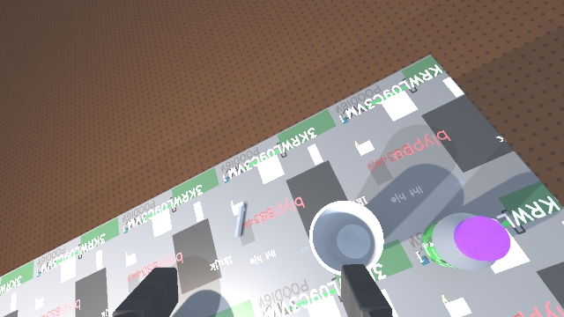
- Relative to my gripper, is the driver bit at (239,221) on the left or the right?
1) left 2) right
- 1
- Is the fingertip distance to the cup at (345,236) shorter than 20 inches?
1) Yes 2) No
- 1
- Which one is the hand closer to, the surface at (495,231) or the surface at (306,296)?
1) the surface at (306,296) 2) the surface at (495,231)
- 2
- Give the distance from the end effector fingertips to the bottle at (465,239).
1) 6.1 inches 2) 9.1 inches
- 1
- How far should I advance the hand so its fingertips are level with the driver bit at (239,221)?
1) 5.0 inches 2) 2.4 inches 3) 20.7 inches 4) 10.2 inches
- 4
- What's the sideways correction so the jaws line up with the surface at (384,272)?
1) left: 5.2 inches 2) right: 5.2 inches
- 2
